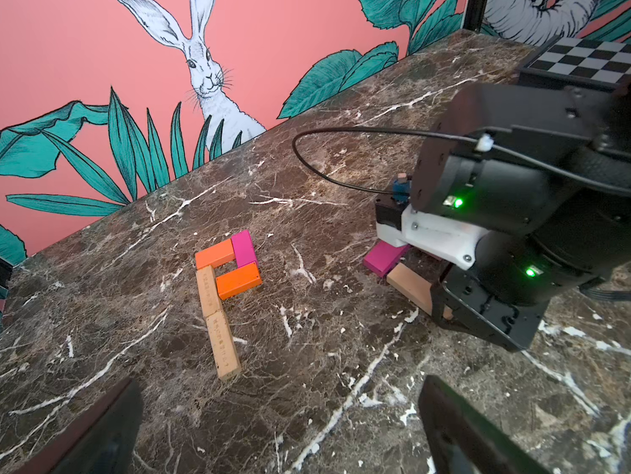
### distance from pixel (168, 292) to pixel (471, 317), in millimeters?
roughly 377 mm

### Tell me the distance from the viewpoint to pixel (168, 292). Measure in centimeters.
roughly 40.3 cm

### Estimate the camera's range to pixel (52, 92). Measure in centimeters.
roughly 40.5 cm

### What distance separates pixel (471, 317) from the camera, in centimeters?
roughly 24.0 cm

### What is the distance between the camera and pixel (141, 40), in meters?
roughly 0.436 m

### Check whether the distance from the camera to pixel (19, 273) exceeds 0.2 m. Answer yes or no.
yes

